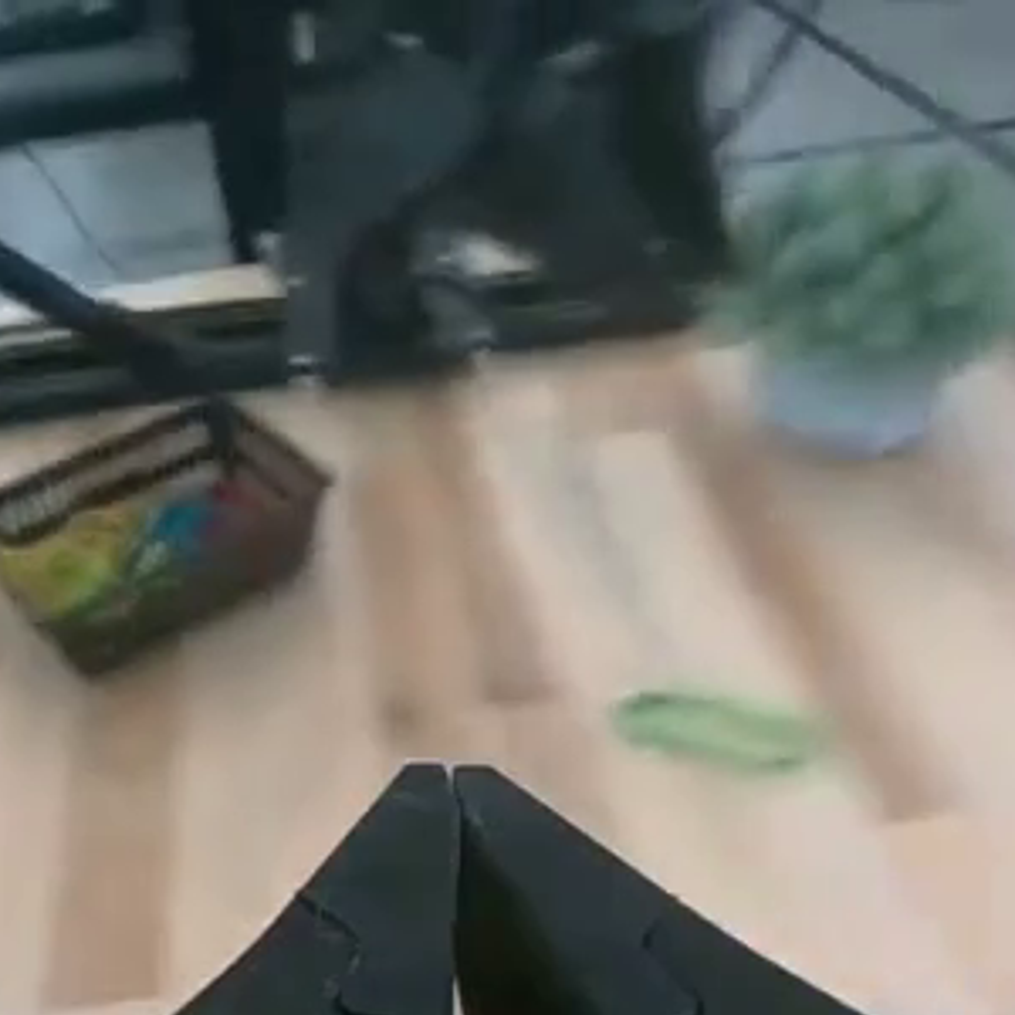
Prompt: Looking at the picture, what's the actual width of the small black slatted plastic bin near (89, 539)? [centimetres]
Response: 15.4 centimetres.

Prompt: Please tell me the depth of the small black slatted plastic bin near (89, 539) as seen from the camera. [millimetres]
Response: 543 millimetres.

